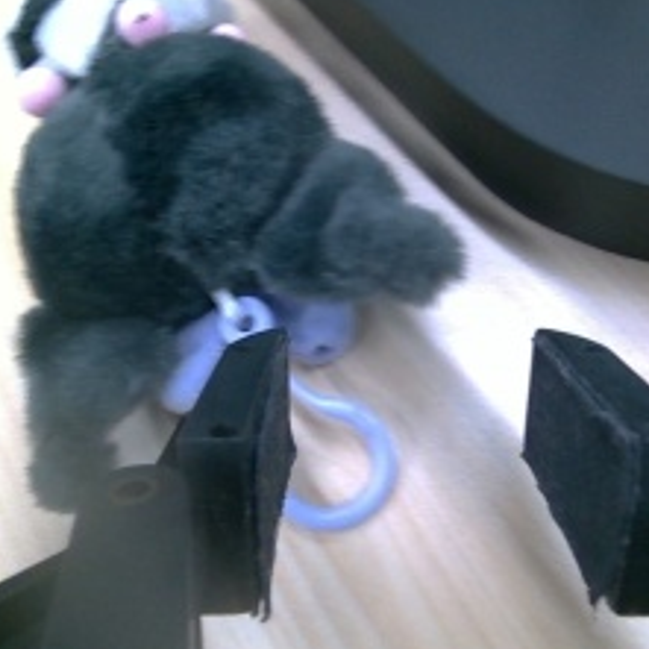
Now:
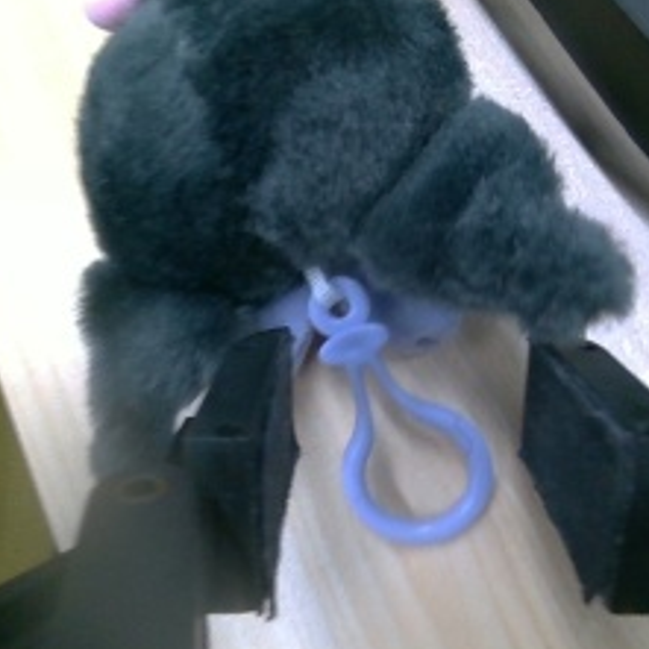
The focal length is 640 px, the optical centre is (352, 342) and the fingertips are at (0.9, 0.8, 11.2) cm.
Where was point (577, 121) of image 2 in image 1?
[431, 171]
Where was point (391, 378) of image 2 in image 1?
[299, 381]
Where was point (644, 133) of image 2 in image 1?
[483, 171]
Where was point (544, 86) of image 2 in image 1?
[404, 148]
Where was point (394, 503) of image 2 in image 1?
[311, 493]
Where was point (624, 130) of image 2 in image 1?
[468, 171]
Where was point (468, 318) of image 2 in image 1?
[357, 326]
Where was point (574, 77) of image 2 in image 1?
[425, 139]
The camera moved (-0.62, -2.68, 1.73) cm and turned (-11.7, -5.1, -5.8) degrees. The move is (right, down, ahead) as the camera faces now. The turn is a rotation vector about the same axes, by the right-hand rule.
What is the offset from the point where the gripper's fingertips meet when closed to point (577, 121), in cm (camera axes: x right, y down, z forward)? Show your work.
In image 1: (431, 171)
Lens distortion: small
Without the rotation = (431, 171) rotated by (11.7, 5.1, 5.8) degrees = (524, 30)
Disparity in y = 30 - 121 = -91 px
Pixels from centre = 30 - 342 = -312 px
Depth = (focal length * move down - pixels from centre * move ahead) / disparity = (640 * (-2.68) - (-312) * 1.73) / (-91) = (-1715.2 - (-539.76)) / (-91) = -1175.44 / (-91) = 12.9 cm
Right of the camera = (x - centre x) * depth / focal length = (577 - 352) * 12.9 / 640 = 4.5 cm
Down from the camera = (y - centre y) * depth / focal length = (121 - 342) * 12.9 / 640 = -4.5 cm
From the fingertips = (right, down, depth) - fingertips = (4.5, -4.5, 12.9) - (0.9, 0.8, 11.2) = (3.6, -5.3, 1.7) cm
If I closed now, would that point be between the fingertips? no
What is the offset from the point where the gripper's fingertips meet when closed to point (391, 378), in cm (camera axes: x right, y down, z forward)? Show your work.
In image 1: (299, 381)
Lens distortion: small
Without the rotation = (299, 381) rotated by (11.7, 5.1, 5.8) degrees = (359, 247)
Disparity in y = 247 - 378 = -131 px
Pixels from centre = 247 - 342 = -95 px
Depth = (focal length * move down - pixels from centre * move ahead) / disparity = (640 * (-2.68) - (-95) * 1.73) / (-131) = (-1715.2 - (-164.35)) / (-131) = -1550.85 / (-131) = 11.8 cm
Right of the camera = (x - centre x) * depth / focal length = (391 - 352) * 11.8 / 640 = 0.7 cm
Down from the camera = (y - centre y) * depth / focal length = (378 - 342) * 11.8 / 640 = 0.7 cm
From the fingertips = (right, down, depth) - fingertips = (0.7, 0.7, 11.8) - (0.9, 0.8, 11.2) = (-0.2, -0.1, 0.6) cm
If I closed now, would that point be between the fingertips? maybe
